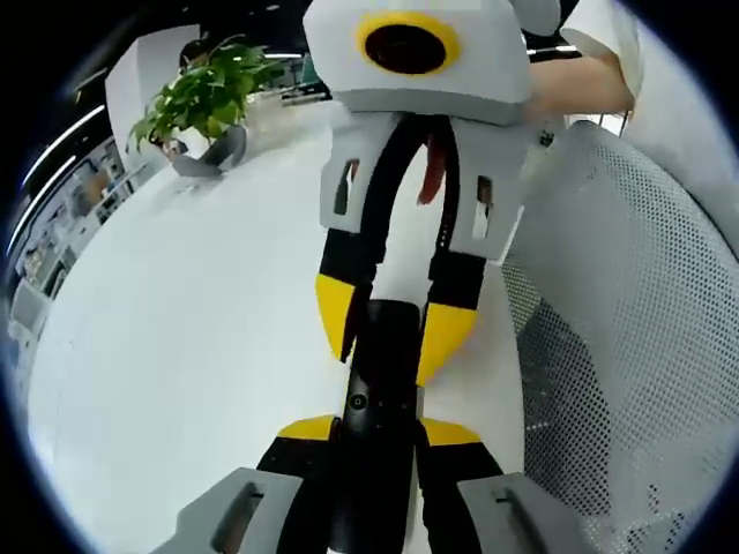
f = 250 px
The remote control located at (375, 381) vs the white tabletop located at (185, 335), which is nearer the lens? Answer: the remote control
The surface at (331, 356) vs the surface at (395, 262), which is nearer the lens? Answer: the surface at (331, 356)
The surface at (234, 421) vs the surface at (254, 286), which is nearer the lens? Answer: the surface at (234, 421)
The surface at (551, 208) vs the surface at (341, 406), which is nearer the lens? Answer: the surface at (341, 406)
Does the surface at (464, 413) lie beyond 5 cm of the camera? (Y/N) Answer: Y
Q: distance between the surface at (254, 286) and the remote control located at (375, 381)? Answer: 13.2 cm
